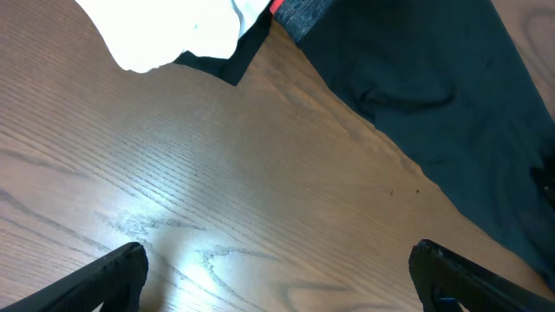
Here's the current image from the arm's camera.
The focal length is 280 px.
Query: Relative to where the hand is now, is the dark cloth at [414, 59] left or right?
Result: Right, judging by the image.
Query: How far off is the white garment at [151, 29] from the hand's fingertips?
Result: It's 24 cm.
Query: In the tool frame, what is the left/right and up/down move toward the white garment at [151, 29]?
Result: To line the gripper up with the white garment at [151, 29] in its own frame, it should move 11 cm left and 6 cm up.
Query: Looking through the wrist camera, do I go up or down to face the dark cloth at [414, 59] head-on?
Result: Go up to aim at the dark cloth at [414, 59].
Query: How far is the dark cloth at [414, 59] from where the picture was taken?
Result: Approximately 34 cm.
